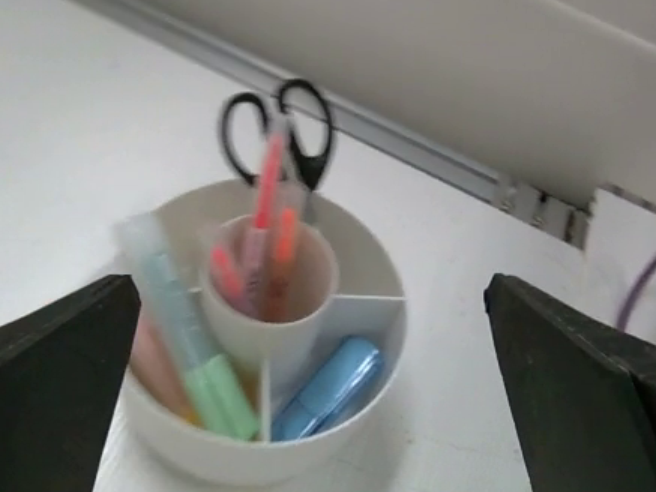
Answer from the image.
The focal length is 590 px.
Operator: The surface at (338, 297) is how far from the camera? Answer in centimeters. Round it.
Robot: 29 cm
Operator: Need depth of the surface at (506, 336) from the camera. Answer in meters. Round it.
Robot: 0.14 m
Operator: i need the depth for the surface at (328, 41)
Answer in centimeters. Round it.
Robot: 54 cm
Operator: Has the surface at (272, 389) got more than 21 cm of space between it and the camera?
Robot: yes
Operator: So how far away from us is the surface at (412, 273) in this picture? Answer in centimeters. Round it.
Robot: 43 cm
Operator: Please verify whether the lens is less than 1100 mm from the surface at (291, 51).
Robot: yes
